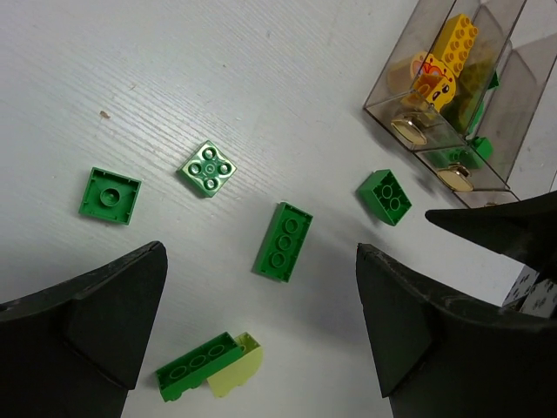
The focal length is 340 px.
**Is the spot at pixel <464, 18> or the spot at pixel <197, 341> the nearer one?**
The spot at pixel <197, 341>

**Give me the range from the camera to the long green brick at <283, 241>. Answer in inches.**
About 11.9 inches

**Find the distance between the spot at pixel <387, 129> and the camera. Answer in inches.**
About 13.9 inches

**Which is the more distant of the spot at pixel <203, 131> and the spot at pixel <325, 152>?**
The spot at pixel <325, 152>

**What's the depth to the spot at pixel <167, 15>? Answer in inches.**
About 10.2 inches

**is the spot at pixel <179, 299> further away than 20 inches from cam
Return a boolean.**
False

